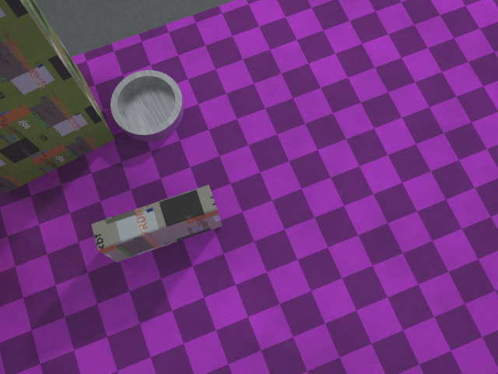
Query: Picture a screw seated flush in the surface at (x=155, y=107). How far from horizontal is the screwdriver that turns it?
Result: about 90 deg
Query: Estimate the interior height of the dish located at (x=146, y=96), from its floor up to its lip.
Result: about 0.5in
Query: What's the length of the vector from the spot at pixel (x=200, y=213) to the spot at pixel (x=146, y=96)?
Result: about 4.6in
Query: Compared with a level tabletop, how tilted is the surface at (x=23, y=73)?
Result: about 90 deg
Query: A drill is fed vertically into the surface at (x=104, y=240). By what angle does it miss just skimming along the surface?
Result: about 90 deg
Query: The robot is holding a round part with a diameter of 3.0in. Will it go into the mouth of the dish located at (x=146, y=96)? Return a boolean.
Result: false
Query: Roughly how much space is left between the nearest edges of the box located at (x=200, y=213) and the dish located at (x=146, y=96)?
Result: about 2.3in
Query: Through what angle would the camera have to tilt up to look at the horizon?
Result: about 72 deg
